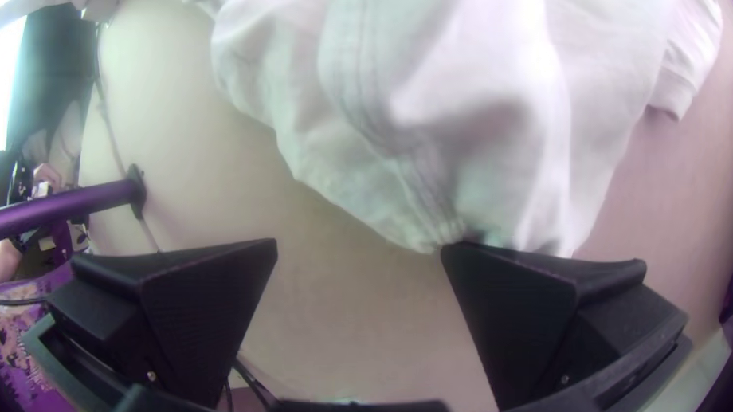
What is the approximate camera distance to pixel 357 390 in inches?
7.52

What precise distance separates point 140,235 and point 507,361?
35.8cm

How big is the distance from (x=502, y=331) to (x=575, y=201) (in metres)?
0.070

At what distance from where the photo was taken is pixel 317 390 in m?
0.207

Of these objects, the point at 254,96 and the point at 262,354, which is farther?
the point at 262,354

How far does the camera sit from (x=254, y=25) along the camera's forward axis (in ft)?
0.356

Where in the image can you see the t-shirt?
[473, 113]

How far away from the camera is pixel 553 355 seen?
1.85 inches

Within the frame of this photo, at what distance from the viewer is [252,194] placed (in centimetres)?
17.0

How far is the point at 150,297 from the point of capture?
0.042 metres

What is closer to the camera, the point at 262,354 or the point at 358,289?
the point at 358,289

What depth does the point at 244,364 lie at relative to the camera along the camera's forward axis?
0.232 metres

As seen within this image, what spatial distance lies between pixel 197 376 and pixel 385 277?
0.116 metres

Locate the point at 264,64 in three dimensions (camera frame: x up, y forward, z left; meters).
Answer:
(0.070, 0.116, 0.051)

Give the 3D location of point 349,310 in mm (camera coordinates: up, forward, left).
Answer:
(-68, 170, 11)

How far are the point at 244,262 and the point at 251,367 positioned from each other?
0.222 meters

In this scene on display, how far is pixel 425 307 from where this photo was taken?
0.503ft

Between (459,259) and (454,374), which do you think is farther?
(454,374)
